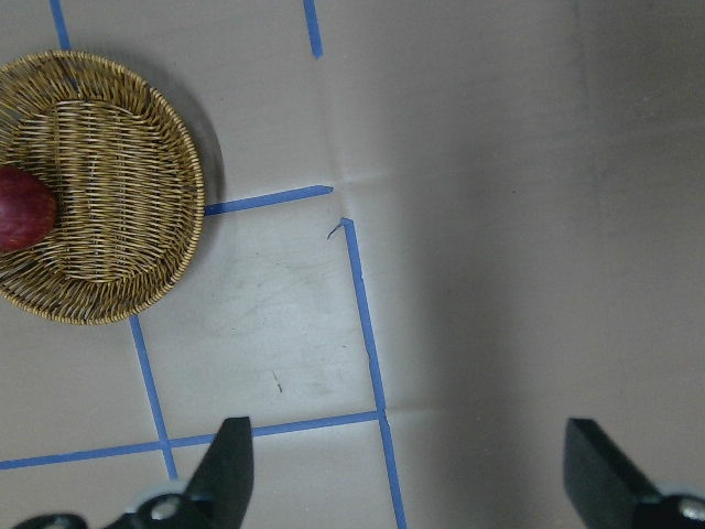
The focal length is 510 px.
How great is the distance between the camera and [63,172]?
49.8cm

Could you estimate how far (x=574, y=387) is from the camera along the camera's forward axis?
507 millimetres

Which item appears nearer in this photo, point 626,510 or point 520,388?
point 626,510

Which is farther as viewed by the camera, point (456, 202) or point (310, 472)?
point (310, 472)

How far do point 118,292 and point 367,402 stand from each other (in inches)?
10.77

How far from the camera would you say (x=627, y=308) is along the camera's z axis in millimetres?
491

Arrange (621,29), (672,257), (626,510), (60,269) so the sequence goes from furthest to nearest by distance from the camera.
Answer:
(60,269) > (672,257) > (621,29) > (626,510)

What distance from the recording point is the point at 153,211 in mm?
500

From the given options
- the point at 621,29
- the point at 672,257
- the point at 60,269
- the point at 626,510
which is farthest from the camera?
the point at 60,269

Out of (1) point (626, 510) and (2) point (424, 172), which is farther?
(2) point (424, 172)

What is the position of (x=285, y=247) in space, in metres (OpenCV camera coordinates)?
(-0.071, -0.016, 0.503)

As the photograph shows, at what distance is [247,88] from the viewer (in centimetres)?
48.1

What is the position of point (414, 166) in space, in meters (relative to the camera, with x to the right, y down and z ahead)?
(0.054, -0.091, 0.483)

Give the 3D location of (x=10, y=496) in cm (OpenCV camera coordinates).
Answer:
(-39.0, 26.2, 56.8)

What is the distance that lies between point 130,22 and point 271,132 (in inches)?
6.57

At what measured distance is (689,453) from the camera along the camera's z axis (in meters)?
0.512

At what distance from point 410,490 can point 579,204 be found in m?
0.338

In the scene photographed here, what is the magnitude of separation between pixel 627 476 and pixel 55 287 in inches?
21.08

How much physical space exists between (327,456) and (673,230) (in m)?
0.408

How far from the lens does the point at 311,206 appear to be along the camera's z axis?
0.495 meters

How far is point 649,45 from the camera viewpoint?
453mm

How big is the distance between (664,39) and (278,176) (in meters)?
0.371

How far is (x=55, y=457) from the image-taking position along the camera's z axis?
55.6cm
